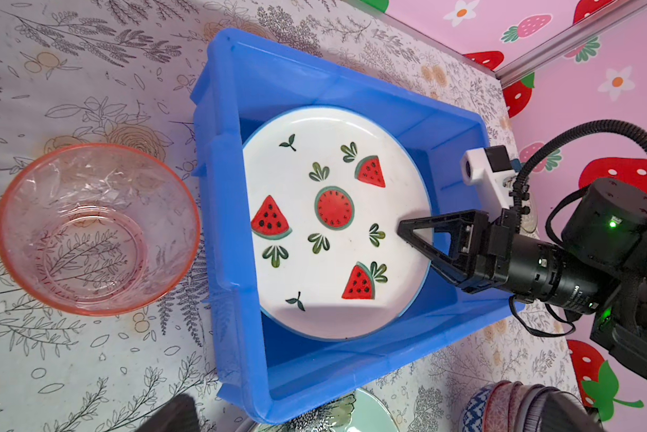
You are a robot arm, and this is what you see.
Prompt: If every pixel's y were replaced by height minus y, which side would the pink tumbler land on, left or right?
Response: left

Prompt: Measuring sideways from the pink tumbler, which edge of the frame, left or right, could a ruler reach only in the longest distance?
Response: right

